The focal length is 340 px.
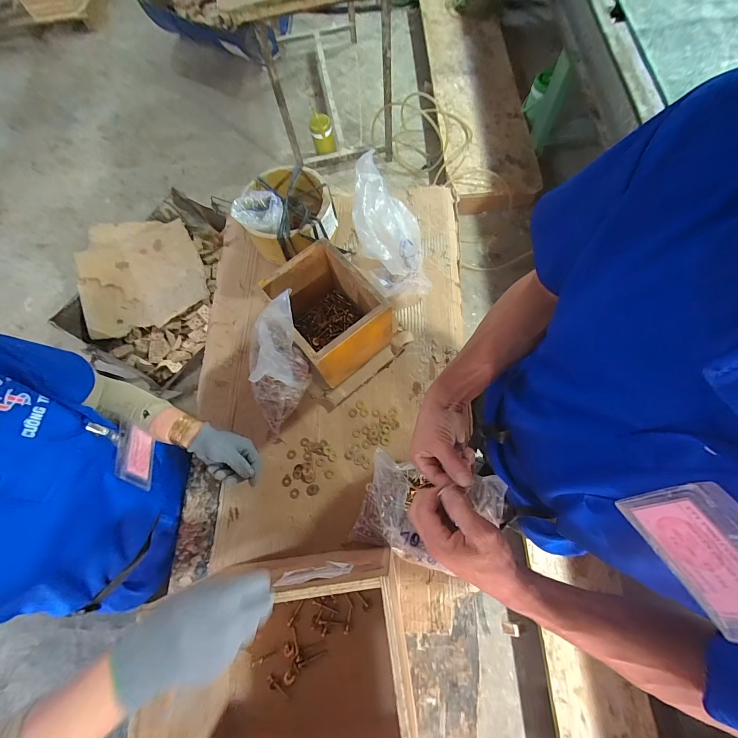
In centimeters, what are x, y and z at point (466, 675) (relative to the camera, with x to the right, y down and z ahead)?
(16.4, 51.4, 56.4)

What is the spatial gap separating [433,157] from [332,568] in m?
1.947

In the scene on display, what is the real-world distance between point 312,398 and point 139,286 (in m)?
1.261

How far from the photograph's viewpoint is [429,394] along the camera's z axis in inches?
18.42

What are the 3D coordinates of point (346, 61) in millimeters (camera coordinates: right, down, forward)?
(-128, -1778, 1944)

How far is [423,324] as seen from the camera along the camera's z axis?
770 millimetres

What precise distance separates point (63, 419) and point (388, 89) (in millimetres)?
1835

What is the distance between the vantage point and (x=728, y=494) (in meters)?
0.196

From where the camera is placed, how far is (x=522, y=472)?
0.482 m

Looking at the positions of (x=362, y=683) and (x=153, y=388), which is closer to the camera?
(x=362, y=683)

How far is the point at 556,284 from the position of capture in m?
0.384

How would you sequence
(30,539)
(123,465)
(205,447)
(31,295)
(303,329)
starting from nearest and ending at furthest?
1. (30,539)
2. (123,465)
3. (205,447)
4. (303,329)
5. (31,295)

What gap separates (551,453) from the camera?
1.199ft

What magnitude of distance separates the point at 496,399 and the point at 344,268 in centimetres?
36.9

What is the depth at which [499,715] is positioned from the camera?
1081 millimetres

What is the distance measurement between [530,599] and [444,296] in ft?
1.991

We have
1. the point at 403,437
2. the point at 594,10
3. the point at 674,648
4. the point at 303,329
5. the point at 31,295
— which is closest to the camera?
the point at 674,648

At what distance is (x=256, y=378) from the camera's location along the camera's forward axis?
0.544m

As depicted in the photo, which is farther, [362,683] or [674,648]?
[362,683]

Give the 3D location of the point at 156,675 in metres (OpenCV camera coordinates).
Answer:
(-0.178, 0.257, 0.282)

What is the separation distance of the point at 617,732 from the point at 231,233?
1.804 meters

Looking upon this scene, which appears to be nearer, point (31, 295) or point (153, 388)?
point (153, 388)

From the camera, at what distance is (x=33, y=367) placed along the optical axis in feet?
1.510
